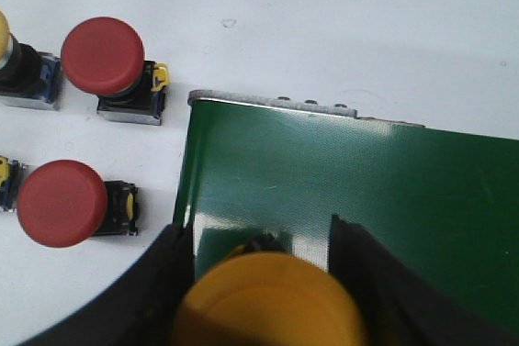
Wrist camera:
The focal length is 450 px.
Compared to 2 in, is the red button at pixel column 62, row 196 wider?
No

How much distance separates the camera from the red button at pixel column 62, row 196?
Approximately 19.6 cm

